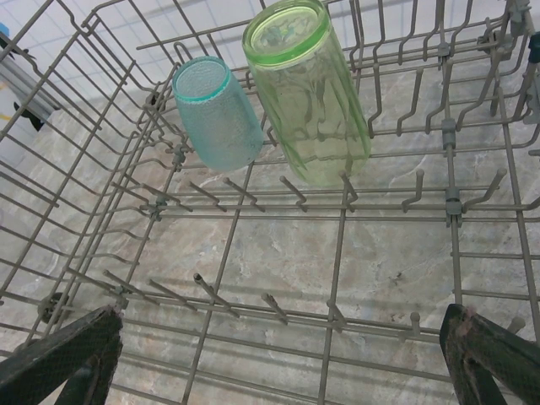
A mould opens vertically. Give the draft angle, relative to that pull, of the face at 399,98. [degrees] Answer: 90°.
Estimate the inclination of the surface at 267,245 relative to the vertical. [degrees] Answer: 90°.
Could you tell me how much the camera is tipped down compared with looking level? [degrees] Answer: 51°.
